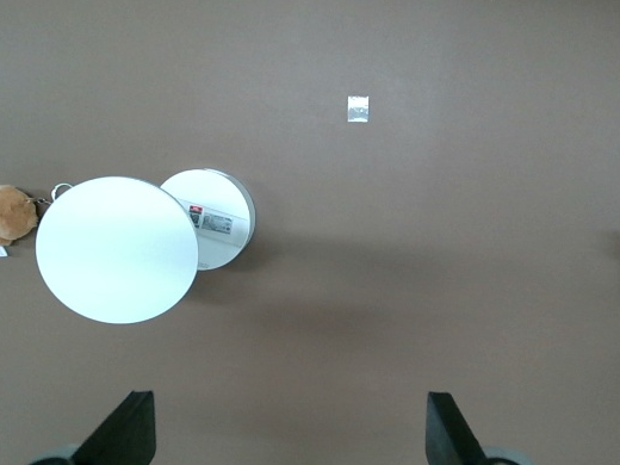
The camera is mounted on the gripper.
Operator: depth from camera for the point at x=143, y=464
(in inches)
Robot: 5.7 inches
Operator: depth from camera for the point at x=87, y=382
(in inches)
Robot: 24.0 inches
Operator: Find the distance between the point at x=283, y=266 and the camera. (in inches)
Robot: 22.6 inches
Operator: Give me the depth of the point at x=134, y=94. (in inches)
Robot: 21.5 inches
Operator: Are the camera and the point at x=38, y=402 more than 50 inches apart?
Robot: No
Operator: What's the range from the camera to the point at x=607, y=60? (in inches)
Robot: 20.4 inches
Operator: Tell me the distance between the camera and the point at x=85, y=223. (in inches)
Robot: 13.7 inches
Operator: Report the point-to-point distance between the point at x=283, y=266 and the point at x=87, y=382. (in inches)
Robot: 11.9 inches
